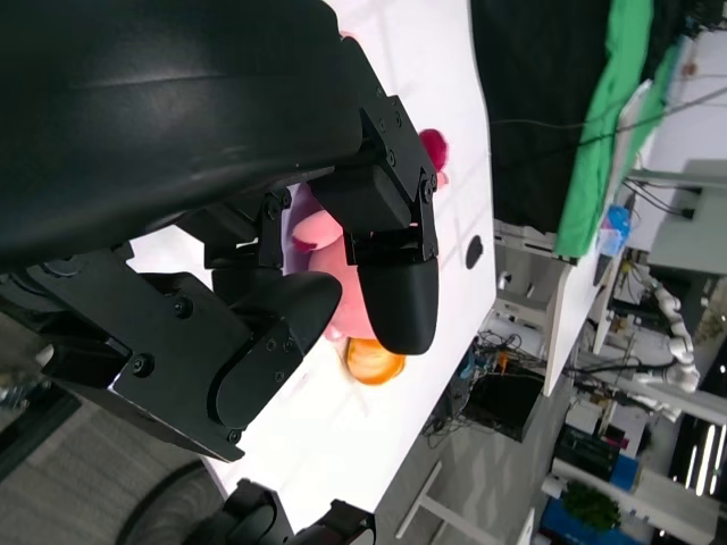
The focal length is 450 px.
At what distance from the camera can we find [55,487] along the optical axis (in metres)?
0.983

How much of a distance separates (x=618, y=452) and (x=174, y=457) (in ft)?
15.403

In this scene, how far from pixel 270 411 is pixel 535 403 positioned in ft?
8.699

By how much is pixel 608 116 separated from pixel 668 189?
680mm

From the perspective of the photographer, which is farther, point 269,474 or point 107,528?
point 107,528

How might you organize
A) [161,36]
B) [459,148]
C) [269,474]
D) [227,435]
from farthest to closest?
[459,148] → [269,474] → [227,435] → [161,36]

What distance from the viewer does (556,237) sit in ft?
3.407

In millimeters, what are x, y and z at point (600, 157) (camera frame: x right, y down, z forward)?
(460, -231, 893)

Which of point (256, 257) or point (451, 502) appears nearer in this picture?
point (256, 257)

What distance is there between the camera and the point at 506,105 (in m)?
0.888

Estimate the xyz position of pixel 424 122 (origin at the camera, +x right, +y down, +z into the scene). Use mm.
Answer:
(62, -173, 516)

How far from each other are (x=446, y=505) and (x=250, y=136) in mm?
3641

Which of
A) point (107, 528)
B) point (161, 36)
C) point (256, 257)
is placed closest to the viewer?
point (161, 36)

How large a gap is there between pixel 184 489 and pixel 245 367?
1.430 metres

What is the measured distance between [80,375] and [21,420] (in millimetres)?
1088

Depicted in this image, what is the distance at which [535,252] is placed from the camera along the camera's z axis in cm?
111.1

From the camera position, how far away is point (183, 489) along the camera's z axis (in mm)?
1279

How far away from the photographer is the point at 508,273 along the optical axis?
2.687 m

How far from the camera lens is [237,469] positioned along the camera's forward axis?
1.340 ft

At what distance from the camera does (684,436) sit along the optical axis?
4.334 m

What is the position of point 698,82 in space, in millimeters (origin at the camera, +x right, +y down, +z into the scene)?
(1165, -677, 1583)

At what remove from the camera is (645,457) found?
14.735ft
